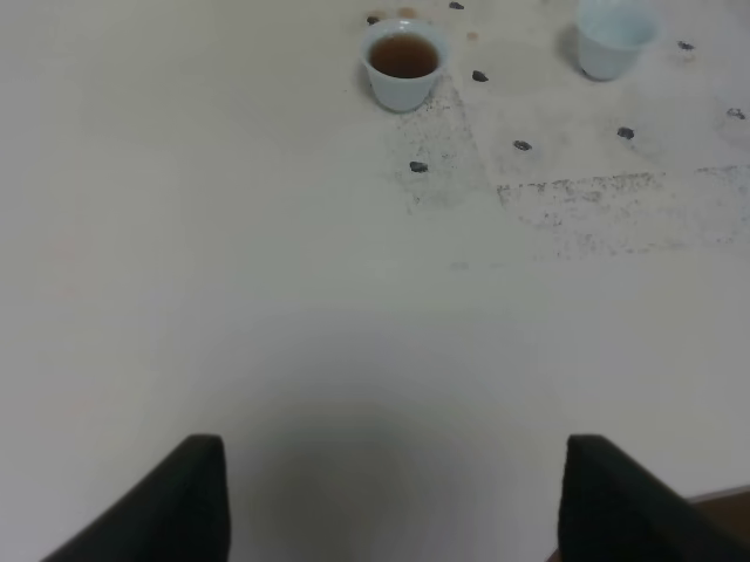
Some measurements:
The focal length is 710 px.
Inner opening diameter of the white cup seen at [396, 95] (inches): 1.9 in
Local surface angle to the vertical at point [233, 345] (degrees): 90°
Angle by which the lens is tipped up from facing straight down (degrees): 33°
